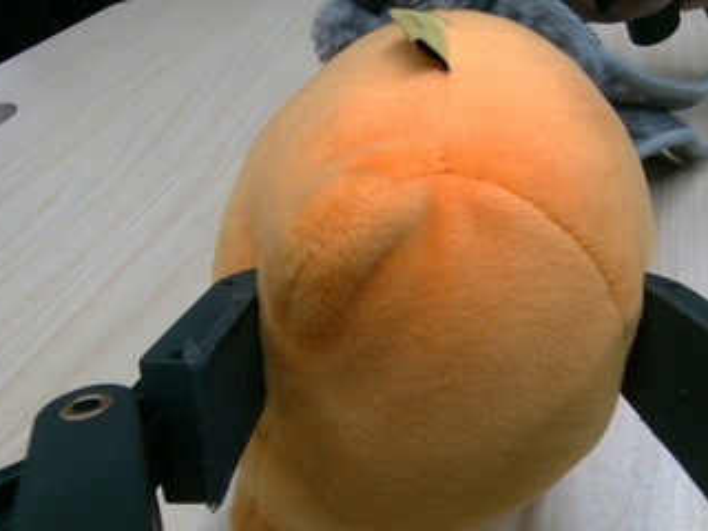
Is distance camera to the orange plush near x=445, y=275 smaller than 2.8 centimetres? Reply YES or NO.
=> NO
In this image, is the spot at pixel x=622, y=200 over 3.3 centimetres away from the camera? Reply YES or NO.
=> YES
How much is the distance from the orange plush near x=445, y=275 to the spot at pixel x=164, y=100? No need to be exact. Tell me briefly.
=> Straight line: 35 centimetres.
If you measured from the camera, would the spot at pixel x=543, y=445 or the spot at pixel x=164, y=100 be closer? Tell me briefly.
=> Pretty sure it's the spot at pixel x=543, y=445.
Is the spot at pixel x=94, y=162 in excess of 20 centimetres from the lens? Reply YES or NO.
=> YES
How far are the spot at pixel x=569, y=321 and the spot at pixel x=392, y=377 from each other? No need to be exact. Tell me briefly.
=> 3 centimetres
How far into the scene is the spot at pixel x=392, y=377, counting from the camera? No need to be exact. Tell me briefly.
=> I'd estimate 7 centimetres.
